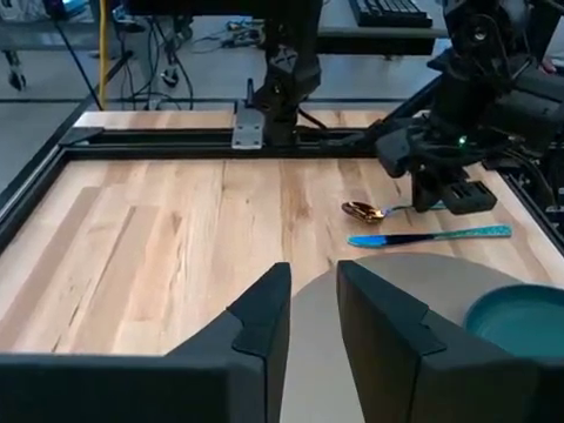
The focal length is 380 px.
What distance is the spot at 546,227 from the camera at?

It's about 53.2cm away.

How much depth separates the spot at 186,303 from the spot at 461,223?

Around 10.7cm deeper.

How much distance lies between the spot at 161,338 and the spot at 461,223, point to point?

It comes to 42.0cm.

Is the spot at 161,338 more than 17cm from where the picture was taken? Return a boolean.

true

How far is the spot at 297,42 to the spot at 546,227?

The distance is about 43.8cm.

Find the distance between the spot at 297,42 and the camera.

I'd say 54.4cm.

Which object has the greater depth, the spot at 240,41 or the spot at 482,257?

Farther: the spot at 240,41

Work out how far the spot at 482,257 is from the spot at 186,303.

Around 37.3cm.

